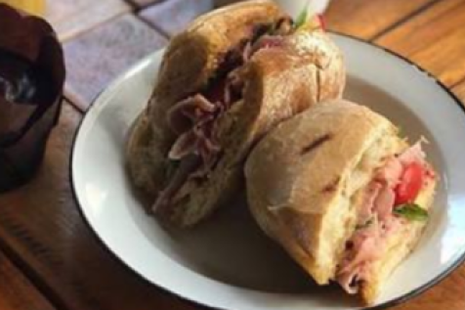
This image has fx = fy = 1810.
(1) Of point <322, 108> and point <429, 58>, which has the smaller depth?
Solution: Point <322, 108>
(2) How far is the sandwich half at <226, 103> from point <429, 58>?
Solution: 18.1 centimetres
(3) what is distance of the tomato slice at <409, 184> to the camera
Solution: 91.9 centimetres
